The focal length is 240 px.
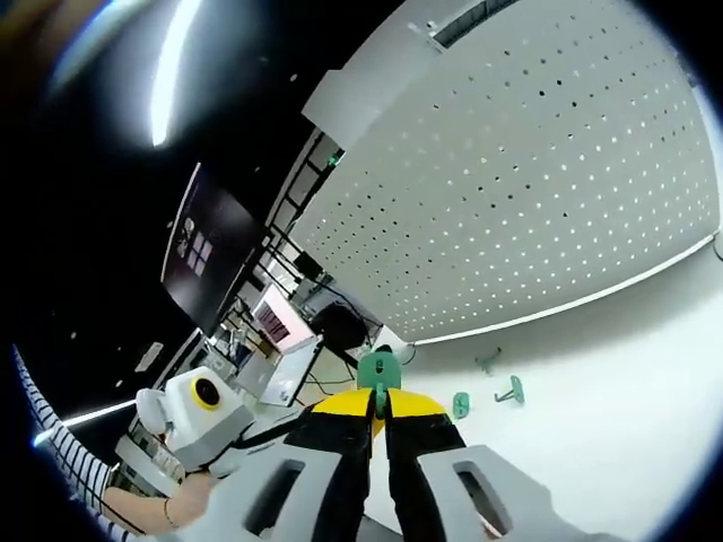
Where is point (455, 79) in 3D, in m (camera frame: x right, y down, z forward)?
(0.080, -0.198, 0.167)

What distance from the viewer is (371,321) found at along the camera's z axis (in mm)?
2749

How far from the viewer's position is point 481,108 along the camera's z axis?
179 millimetres

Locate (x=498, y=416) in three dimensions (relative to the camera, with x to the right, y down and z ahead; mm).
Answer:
(168, 189, 254)

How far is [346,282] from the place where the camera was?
0.49 meters

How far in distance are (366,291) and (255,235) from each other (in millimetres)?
341

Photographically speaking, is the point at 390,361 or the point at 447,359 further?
the point at 447,359

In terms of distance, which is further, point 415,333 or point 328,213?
point 415,333

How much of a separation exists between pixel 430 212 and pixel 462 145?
0.10 m

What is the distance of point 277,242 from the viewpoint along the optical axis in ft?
17.00

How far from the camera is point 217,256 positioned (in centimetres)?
61.0

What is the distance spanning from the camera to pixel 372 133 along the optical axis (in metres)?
0.25

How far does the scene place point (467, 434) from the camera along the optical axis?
0.27 metres

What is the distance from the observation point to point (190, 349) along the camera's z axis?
13.746 ft

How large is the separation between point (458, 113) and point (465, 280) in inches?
9.35

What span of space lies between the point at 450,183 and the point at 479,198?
3.9 centimetres

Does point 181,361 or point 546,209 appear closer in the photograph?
point 546,209

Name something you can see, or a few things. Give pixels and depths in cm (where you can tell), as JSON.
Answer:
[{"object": "table", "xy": [610, 385]}, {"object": "green mounting plate", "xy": [381, 368], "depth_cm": 13.1}]
